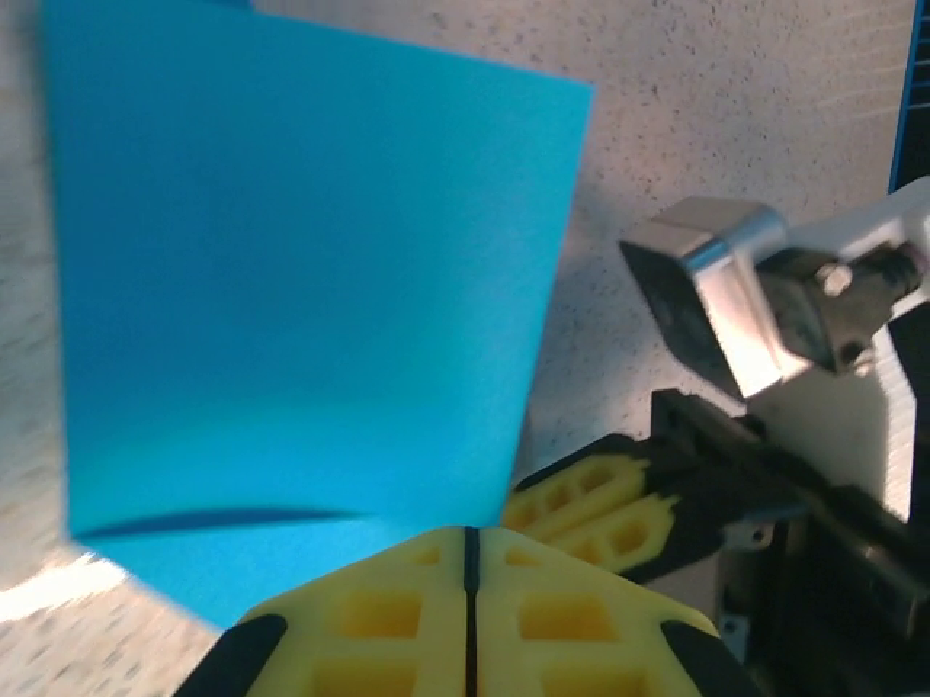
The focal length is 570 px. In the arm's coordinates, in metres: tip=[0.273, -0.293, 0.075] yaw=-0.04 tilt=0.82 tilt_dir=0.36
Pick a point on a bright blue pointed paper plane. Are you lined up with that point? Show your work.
Bright blue pointed paper plane: at (311, 218)
Spot straight below the gripper: (333, 477)
Offset right in the image ≈ -0.004 m
Offset up in the image ≈ 0.056 m
Image right, in the arm's axes = (cos(yaw), sin(yaw)) = (cos(-0.04), sin(-0.04)) = (0.999, -0.040)
Image up, in the arm's axes = (-sin(yaw), cos(yaw)) = (0.040, 0.999)
Move = offset right × image right + offset up × image up = -0.004 × (0.999, -0.040) + 0.056 × (0.040, 0.999) = (-0.002, 0.056) m
New position = tip + move = (0.273, -0.293) + (-0.002, 0.056) = (0.271, -0.237) m
Distance to move = √((-0.002)² + 0.056²) = 0.056 m
Lined up (within 0.02 m)? 0.056 ≥ 0.02, so no
